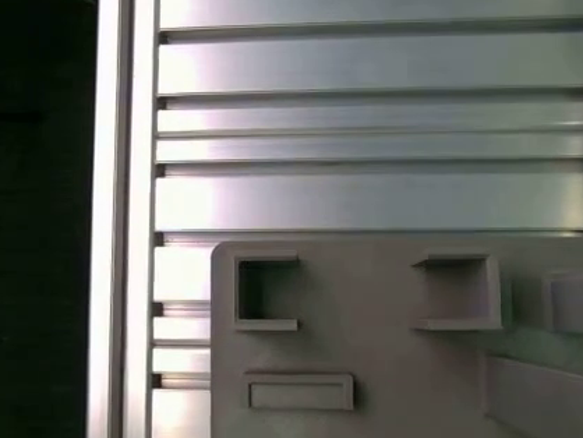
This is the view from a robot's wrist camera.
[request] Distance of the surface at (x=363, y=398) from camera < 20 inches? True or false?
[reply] true
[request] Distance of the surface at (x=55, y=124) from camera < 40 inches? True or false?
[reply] false
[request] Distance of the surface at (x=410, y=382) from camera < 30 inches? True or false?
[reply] true
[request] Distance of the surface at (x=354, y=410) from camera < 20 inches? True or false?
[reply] true
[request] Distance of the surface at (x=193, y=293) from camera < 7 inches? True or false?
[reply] false
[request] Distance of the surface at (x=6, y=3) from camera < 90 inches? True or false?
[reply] true
